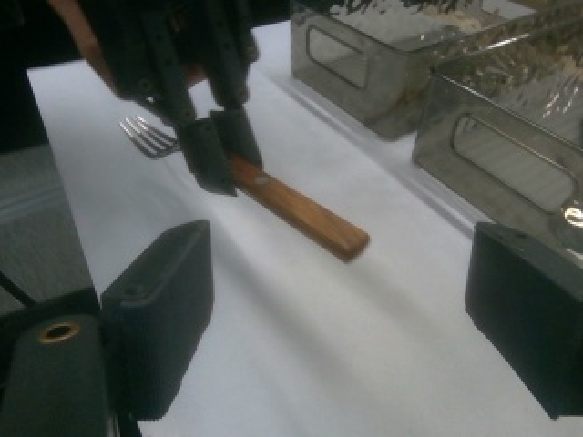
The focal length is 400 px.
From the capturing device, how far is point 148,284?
70mm

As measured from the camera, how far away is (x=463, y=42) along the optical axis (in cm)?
30.2

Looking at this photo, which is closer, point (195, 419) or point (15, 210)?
point (195, 419)

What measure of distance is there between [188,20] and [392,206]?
0.173m

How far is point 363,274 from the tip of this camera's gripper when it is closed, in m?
0.133

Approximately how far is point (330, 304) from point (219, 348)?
6.5 centimetres

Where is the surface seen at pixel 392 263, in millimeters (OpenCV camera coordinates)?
(63, 28, 244)

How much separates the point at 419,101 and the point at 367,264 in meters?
0.157

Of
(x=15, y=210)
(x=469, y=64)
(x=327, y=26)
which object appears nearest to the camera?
(x=469, y=64)

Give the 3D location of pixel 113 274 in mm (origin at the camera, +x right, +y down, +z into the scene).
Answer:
(-105, 33, 238)

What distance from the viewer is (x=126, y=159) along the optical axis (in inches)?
12.33

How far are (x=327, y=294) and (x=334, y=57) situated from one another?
21.7 cm

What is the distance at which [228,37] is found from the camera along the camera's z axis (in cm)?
19.5

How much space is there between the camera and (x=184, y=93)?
18.1 centimetres

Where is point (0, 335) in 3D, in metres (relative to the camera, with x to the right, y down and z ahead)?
(-0.260, 0.105, 0.360)

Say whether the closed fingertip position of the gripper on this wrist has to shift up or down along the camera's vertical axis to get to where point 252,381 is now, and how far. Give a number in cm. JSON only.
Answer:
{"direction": "down", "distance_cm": 7.3}

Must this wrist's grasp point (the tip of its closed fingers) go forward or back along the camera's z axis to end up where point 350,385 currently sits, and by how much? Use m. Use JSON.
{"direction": "forward", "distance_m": 0.080}

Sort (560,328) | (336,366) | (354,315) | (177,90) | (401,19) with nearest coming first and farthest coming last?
(560,328) < (177,90) < (336,366) < (354,315) < (401,19)

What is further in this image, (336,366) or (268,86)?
(268,86)

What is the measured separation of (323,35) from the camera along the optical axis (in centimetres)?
34.3

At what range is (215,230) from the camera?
0.263 metres

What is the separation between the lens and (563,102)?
378 mm

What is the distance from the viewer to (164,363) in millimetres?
69

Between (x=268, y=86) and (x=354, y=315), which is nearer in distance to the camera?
(x=354, y=315)

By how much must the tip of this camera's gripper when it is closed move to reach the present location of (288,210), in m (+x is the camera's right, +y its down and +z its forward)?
(-0.013, -0.010, 0.074)

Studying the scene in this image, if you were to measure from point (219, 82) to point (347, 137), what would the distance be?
15.8 centimetres

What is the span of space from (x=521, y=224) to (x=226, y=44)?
0.205 metres
